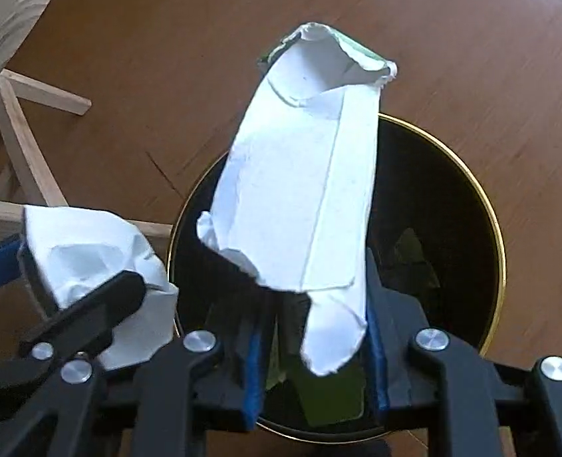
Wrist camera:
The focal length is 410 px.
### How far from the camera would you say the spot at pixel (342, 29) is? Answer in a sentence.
The distance between the lens and the spot at pixel (342, 29) is 60.8 centimeters.

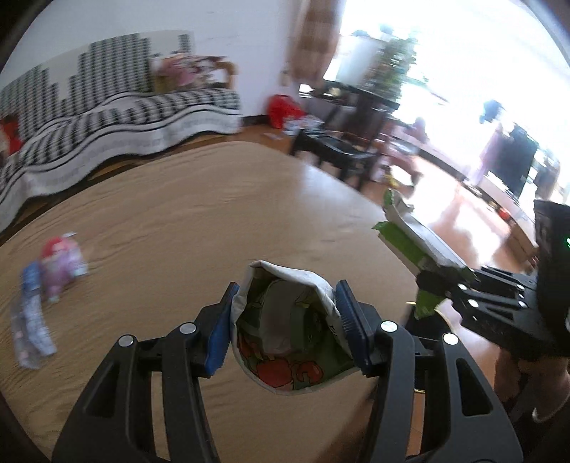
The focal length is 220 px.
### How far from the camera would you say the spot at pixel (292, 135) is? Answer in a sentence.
The distance between the lens and the spot at pixel (292, 135) is 197.6 centimeters.

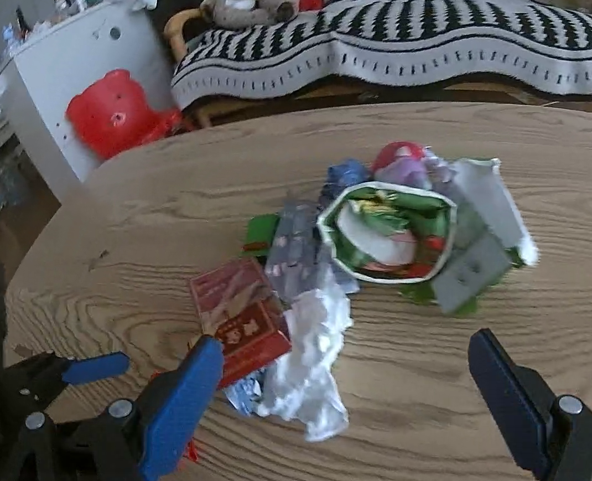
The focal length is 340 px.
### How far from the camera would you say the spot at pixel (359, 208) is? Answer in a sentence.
The distance between the lens and the spot at pixel (359, 208) is 23.0 centimeters.

